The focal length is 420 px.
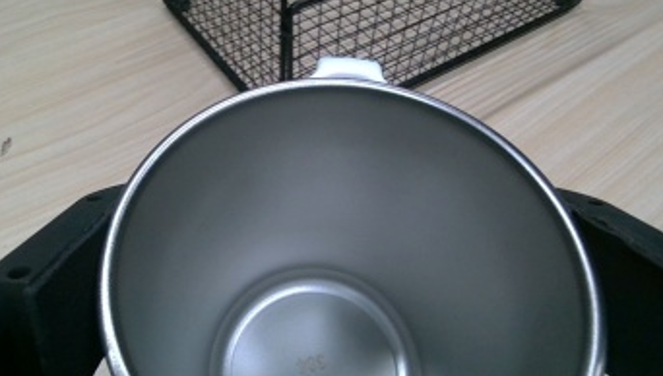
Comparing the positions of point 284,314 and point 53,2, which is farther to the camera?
point 53,2

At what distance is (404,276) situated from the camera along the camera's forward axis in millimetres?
104

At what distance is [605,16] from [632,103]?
0.12 m

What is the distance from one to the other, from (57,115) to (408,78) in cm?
25.4

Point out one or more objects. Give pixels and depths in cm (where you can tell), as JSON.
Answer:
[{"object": "wire basket", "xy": [394, 8]}, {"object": "steel cup", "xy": [353, 270], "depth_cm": 11.1}, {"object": "white handle", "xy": [349, 68]}]

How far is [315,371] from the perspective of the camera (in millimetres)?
101

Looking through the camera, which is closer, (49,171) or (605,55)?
(49,171)

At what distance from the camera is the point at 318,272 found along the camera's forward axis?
0.367 ft

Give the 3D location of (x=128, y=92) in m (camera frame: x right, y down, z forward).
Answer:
(-0.148, -0.070, 0.296)

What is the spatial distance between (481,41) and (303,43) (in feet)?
0.49

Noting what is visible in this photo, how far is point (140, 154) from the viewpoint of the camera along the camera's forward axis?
0.26 m

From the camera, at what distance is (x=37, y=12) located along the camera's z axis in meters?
0.35

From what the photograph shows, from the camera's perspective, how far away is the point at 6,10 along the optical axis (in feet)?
1.14

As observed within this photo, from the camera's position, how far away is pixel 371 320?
10.9 centimetres

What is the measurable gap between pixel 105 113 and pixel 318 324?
250 mm

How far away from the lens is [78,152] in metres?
0.26

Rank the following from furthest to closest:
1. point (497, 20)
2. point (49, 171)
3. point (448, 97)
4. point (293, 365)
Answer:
point (497, 20) > point (448, 97) > point (49, 171) > point (293, 365)

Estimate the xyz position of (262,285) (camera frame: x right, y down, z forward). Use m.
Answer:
(-0.018, 0.025, 0.108)
